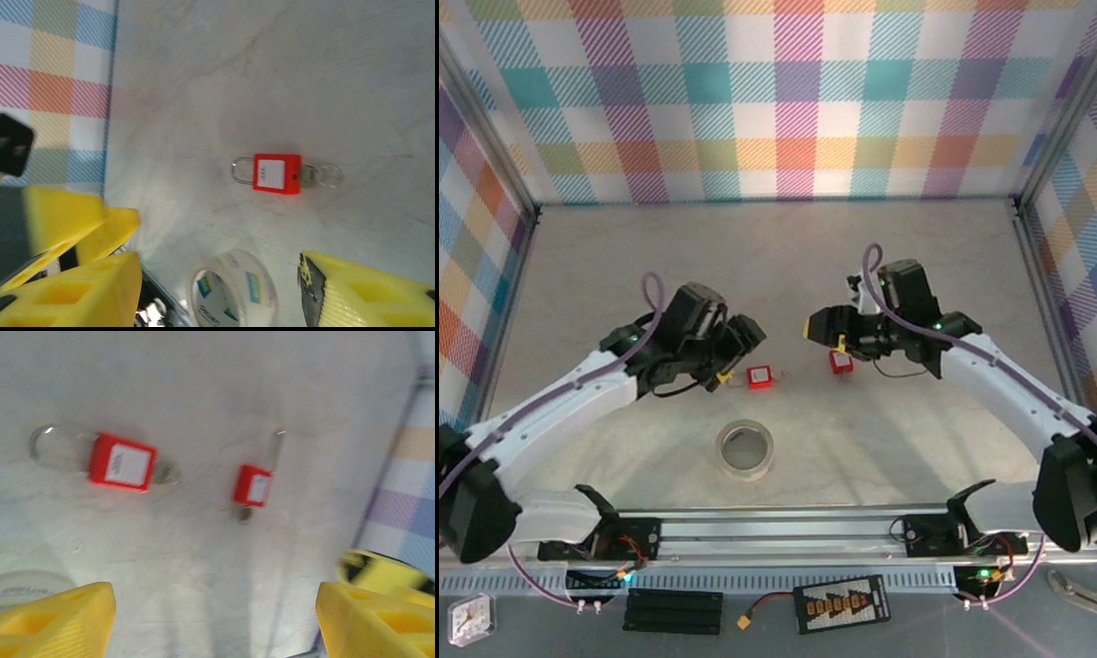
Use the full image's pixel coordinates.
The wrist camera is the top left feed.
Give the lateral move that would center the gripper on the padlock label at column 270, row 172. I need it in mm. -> right 53 mm
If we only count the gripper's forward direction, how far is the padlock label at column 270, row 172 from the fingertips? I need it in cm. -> 16.8 cm
